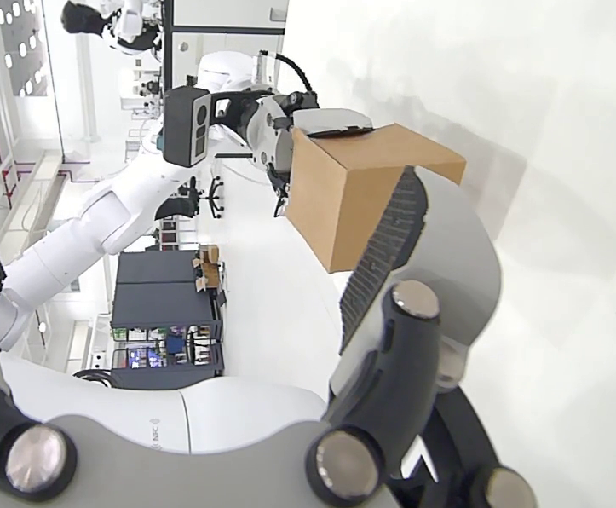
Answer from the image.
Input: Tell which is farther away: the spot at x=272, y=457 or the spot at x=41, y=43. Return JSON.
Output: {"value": "spot at x=41, y=43"}
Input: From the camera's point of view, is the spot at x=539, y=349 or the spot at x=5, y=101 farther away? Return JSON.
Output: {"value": "spot at x=5, y=101"}
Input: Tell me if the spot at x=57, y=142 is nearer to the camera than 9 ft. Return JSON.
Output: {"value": false}
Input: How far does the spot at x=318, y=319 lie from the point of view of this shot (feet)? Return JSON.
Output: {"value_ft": 8.4}
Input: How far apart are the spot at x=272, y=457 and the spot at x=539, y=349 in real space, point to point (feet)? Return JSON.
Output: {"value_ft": 0.9}
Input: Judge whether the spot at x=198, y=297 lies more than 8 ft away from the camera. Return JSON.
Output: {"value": true}
